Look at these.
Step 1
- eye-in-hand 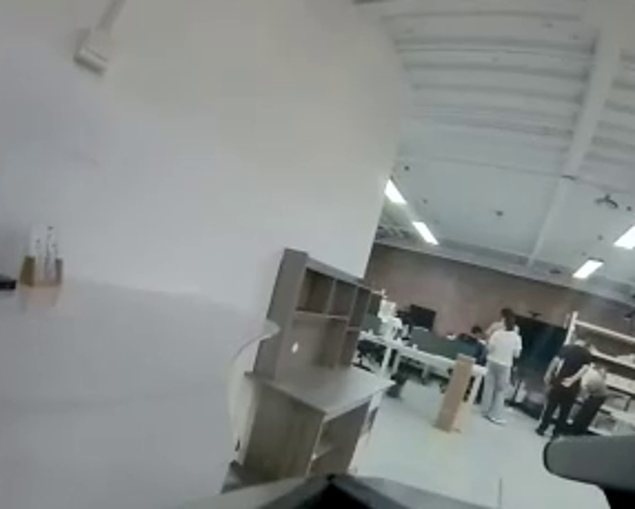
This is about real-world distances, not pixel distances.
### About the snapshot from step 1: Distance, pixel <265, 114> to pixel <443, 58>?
About 1.45 m.

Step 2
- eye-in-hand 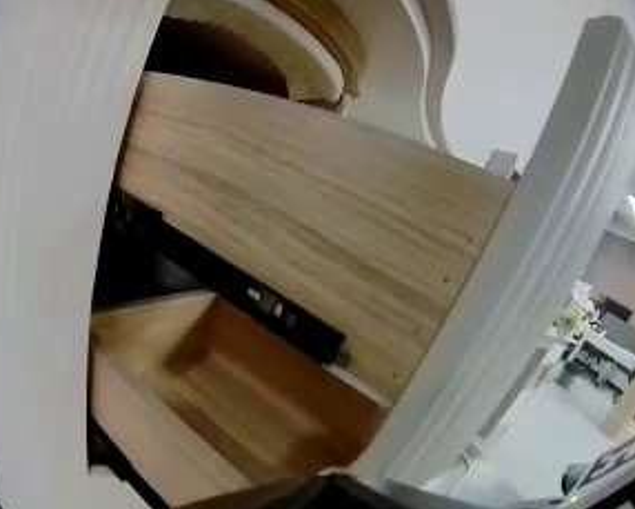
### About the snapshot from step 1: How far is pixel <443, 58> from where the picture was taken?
About 2.00 m.

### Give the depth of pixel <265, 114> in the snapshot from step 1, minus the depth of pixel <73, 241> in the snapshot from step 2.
1.04 m.

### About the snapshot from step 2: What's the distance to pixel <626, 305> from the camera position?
About 4.04 m.

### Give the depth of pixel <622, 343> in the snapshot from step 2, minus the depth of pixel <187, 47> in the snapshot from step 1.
1.50 m.

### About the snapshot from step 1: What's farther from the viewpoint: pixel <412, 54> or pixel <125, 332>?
Pixel <412, 54>.

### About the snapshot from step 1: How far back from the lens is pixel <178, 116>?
About 0.94 m.

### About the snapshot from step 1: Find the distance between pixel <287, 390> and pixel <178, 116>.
About 1.09 m.

